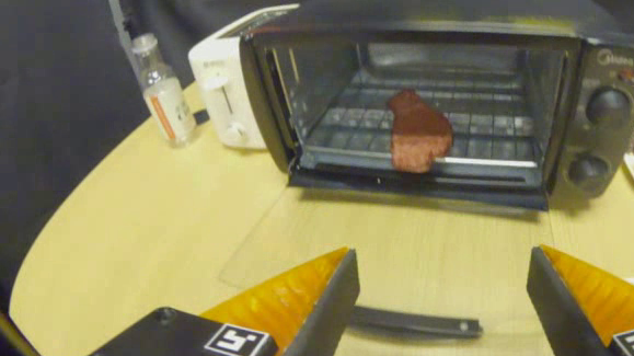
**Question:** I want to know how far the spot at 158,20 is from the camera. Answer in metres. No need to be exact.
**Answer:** 0.70m

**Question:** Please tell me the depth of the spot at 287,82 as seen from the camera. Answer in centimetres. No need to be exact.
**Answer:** 34cm

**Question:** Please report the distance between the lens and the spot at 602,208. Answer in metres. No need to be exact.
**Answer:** 0.27m

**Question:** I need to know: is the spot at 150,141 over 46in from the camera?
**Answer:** No

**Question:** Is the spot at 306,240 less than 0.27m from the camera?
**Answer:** No

